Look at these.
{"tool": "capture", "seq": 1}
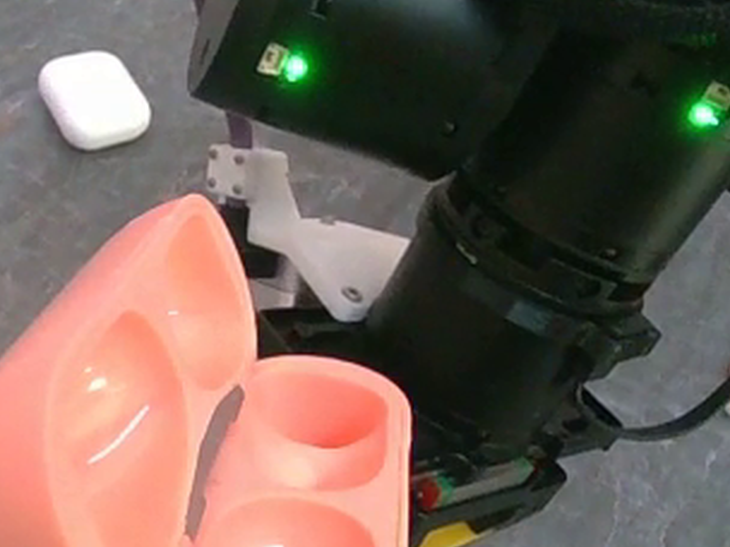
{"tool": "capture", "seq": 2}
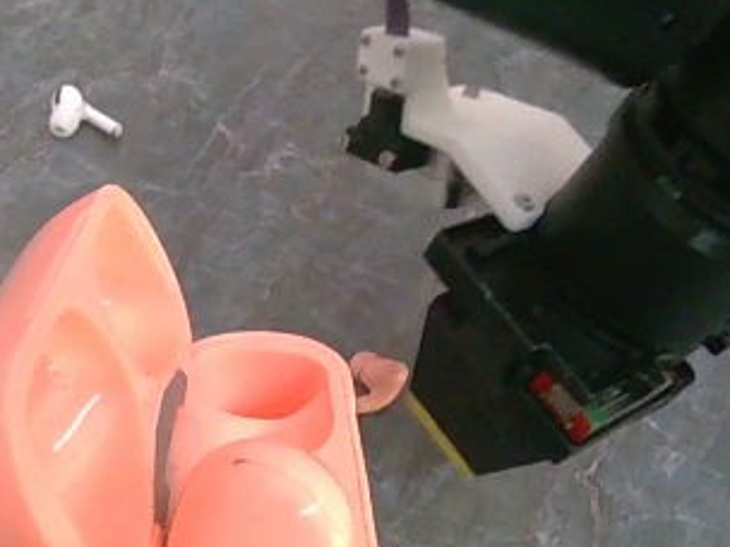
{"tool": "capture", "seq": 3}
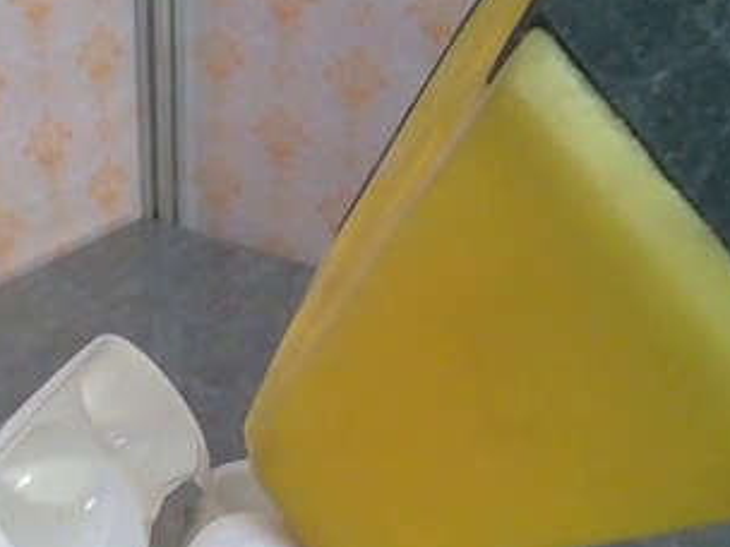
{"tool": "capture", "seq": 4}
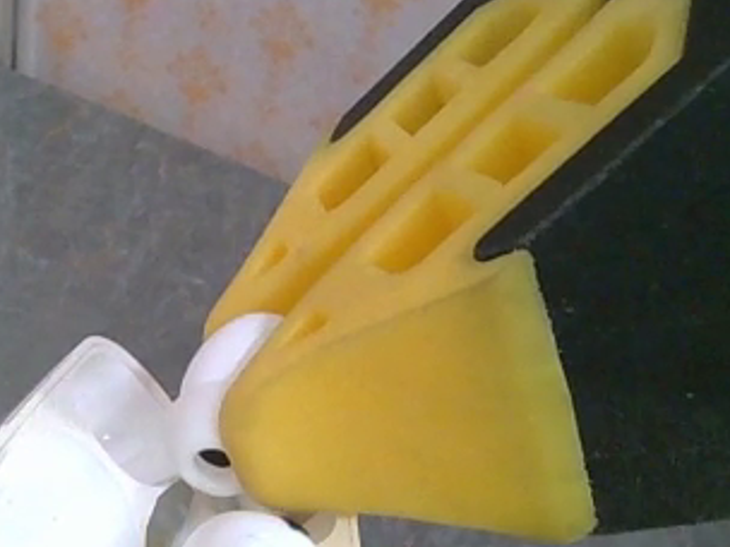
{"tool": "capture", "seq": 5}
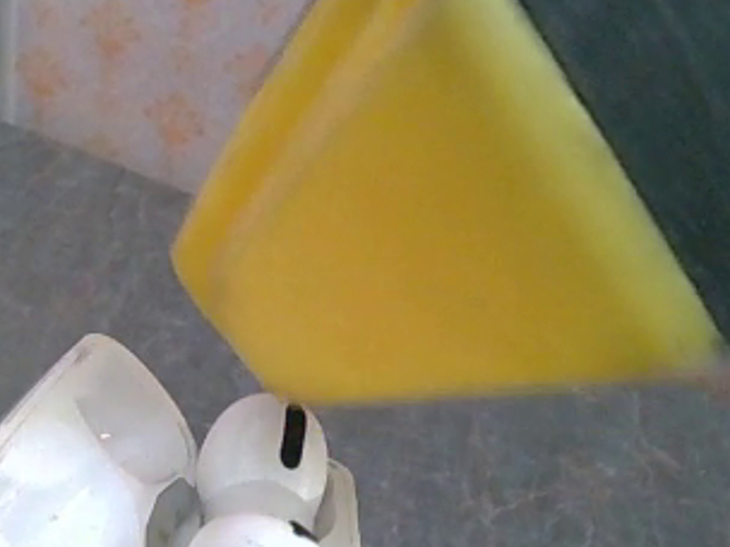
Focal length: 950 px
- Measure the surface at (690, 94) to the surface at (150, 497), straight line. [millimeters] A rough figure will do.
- The direct distance between the surface at (690, 94) and the surface at (150, 497) works out to 61 millimeters.
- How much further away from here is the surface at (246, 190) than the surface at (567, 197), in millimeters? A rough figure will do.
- The distance from the camera to the surface at (246, 190) minus the distance to the surface at (567, 197) comes out to 47 millimeters.
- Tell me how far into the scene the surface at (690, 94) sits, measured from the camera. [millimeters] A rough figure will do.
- The estimated depth of the surface at (690, 94) from the camera is 71 millimeters.
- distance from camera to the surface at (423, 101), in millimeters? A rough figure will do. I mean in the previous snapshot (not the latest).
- The depth of the surface at (423, 101) is 125 millimeters.
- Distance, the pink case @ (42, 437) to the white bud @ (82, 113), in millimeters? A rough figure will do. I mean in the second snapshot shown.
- From the pink case @ (42, 437) to the white bud @ (82, 113) it is 362 millimeters.
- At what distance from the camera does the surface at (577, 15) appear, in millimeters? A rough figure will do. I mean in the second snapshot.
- The estimated depth of the surface at (577, 15) from the camera is 204 millimeters.
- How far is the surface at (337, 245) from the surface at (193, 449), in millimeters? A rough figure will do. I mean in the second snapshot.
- The actual distance between the surface at (337, 245) and the surface at (193, 449) is close to 322 millimeters.
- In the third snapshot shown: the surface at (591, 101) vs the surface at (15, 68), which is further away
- Of the surface at (591, 101) and the surface at (15, 68), the one farther from the camera is the surface at (15, 68).
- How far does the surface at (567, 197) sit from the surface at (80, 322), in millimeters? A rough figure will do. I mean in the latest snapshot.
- distance from the surface at (80, 322) to the surface at (567, 197) is roughly 573 millimeters
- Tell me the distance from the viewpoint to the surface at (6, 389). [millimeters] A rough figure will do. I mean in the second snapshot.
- Seen from the camera, the surface at (6, 389) lies at a depth of 68 millimeters.
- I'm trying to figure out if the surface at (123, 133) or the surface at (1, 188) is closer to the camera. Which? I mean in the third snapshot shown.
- Out of the surface at (123, 133) and the surface at (1, 188), closest to the camera is the surface at (1, 188).
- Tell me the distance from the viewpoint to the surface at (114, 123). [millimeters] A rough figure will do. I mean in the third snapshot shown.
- The depth of the surface at (114, 123) is 879 millimeters.
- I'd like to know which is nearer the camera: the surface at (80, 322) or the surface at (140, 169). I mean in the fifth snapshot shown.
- From the camera's viewpoint, the closer of the surface at (80, 322) and the surface at (140, 169) is the surface at (80, 322).
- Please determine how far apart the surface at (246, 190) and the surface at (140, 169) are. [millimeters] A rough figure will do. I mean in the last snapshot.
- The distance separating the surface at (246, 190) and the surface at (140, 169) is roughly 771 millimeters.
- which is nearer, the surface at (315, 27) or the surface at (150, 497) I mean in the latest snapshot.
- Comparing the surface at (315, 27) with the surface at (150, 497), the nearer to the camera is the surface at (150, 497).
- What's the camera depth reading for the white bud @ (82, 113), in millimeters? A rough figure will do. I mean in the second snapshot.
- The range from the camera to the white bud @ (82, 113) is 411 millimeters.
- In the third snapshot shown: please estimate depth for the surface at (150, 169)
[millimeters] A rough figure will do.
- The surface at (150, 169) appears at a camera distance of 926 millimeters.
